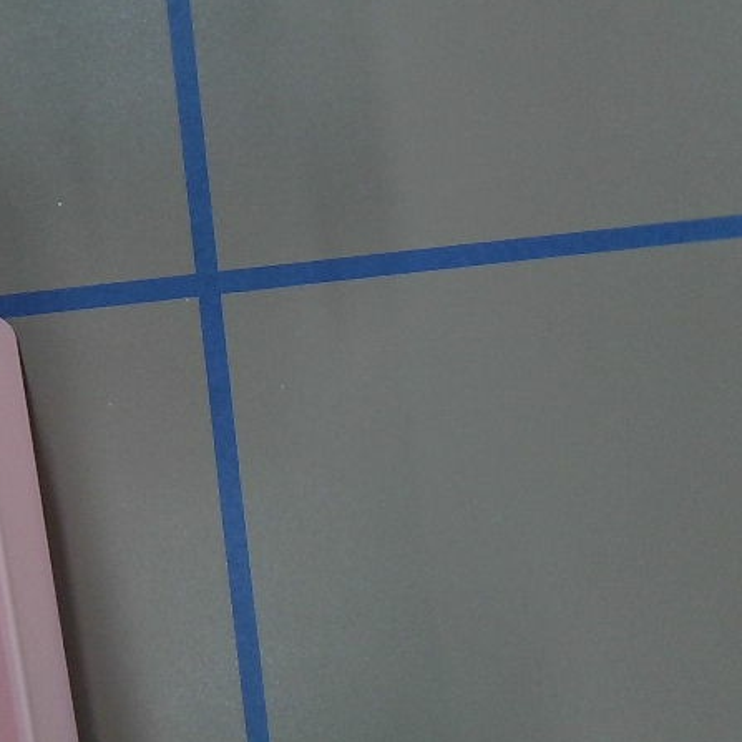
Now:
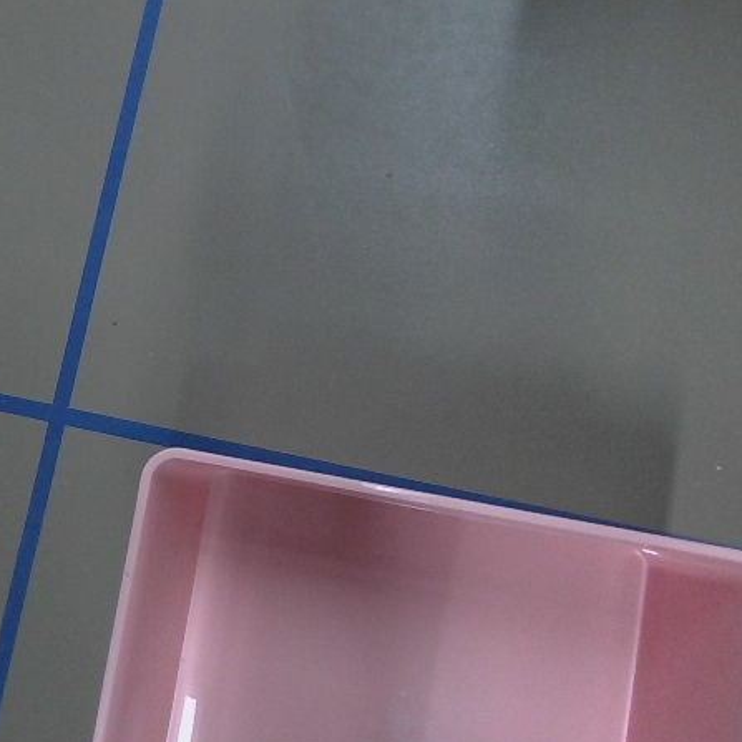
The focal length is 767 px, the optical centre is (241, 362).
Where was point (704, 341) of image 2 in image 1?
[5, 63]
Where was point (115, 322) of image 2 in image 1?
out of view
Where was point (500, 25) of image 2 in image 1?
out of view
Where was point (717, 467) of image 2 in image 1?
[58, 203]
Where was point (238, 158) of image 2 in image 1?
out of view
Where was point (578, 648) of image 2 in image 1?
out of view
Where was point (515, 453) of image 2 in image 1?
out of view
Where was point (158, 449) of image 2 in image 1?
out of view
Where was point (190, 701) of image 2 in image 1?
out of view
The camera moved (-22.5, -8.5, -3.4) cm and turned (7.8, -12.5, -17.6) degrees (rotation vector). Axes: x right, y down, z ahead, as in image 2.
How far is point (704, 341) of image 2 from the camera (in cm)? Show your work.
In image 1: (5, 63)
Lens distortion: small
With the camera's turn undone = (5, 63) rotated by (-7.8, 12.5, 17.6) degrees = (261, 156)
Parallax in x = 261 − 704 = -443 px
Pixels from centre = 261 − 241 = 20 px
Depth = (focal length × move right − pixels from centre × move ahead) / parallax = (767 × (-22.5) − 20 × (-3.4)) / (-443) = (-17257.5 − (-68)) / (-443) = -17189.5 / (-443) = 38.8 cm
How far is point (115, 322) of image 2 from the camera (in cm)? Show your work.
In image 1: out of view, so can't triangulate
Depth by eye ≈ 43.8 cm
